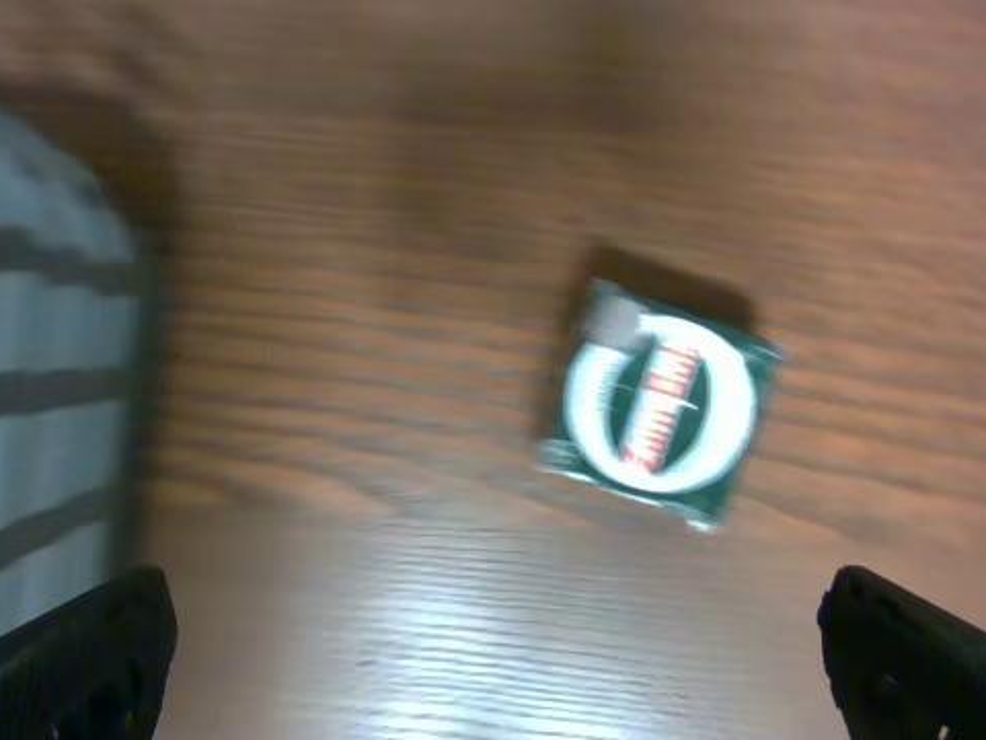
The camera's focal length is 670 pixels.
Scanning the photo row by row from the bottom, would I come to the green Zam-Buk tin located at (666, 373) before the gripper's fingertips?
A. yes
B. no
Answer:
B
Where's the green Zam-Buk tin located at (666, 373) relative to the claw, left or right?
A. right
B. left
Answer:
A
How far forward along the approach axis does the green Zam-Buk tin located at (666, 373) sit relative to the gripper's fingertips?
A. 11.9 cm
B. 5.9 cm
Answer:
A
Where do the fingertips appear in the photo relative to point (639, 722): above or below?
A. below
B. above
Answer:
B
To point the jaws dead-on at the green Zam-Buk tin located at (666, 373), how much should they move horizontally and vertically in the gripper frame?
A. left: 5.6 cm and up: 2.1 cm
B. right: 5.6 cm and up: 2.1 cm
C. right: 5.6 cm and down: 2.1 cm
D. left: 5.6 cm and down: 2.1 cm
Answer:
C
